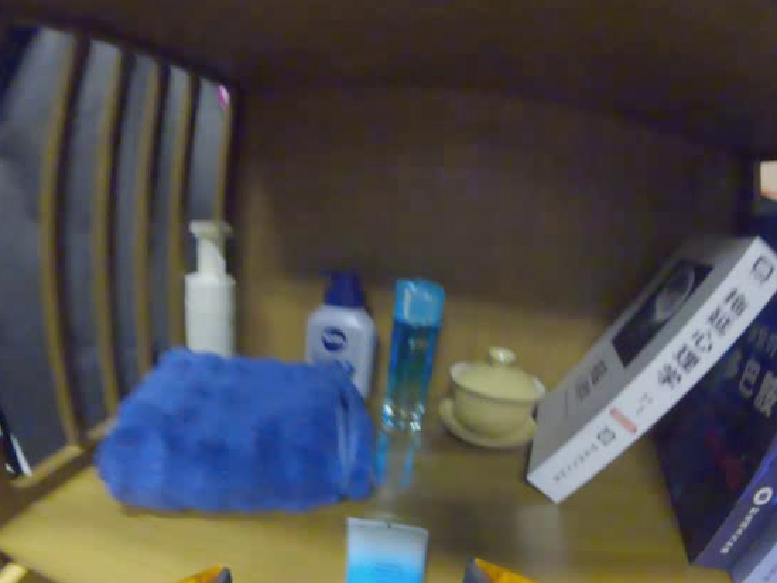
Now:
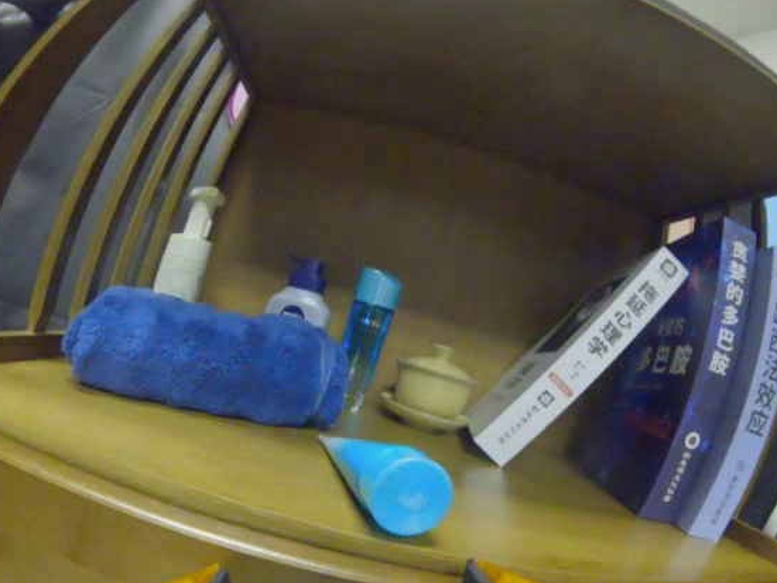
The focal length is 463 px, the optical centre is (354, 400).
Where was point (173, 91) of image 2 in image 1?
[111, 138]
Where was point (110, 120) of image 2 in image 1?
[48, 222]
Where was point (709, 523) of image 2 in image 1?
[762, 580]
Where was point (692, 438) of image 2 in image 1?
[764, 493]
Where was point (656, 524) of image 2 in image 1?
[707, 572]
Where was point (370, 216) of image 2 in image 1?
[405, 199]
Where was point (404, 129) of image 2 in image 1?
[418, 84]
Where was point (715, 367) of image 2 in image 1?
out of view
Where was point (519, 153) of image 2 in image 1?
[563, 94]
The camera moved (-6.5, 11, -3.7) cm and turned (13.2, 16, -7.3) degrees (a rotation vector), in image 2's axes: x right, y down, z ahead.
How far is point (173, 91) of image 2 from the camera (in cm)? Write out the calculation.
Match in image 1: (111, 138)
Lens distortion: too large to triangulate
Estimated depth ≈ 26.6 cm
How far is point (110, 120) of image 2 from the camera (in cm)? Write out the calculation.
Match in image 1: (48, 222)
Lens distortion: too large to triangulate
Estimated depth ≈ 22.1 cm
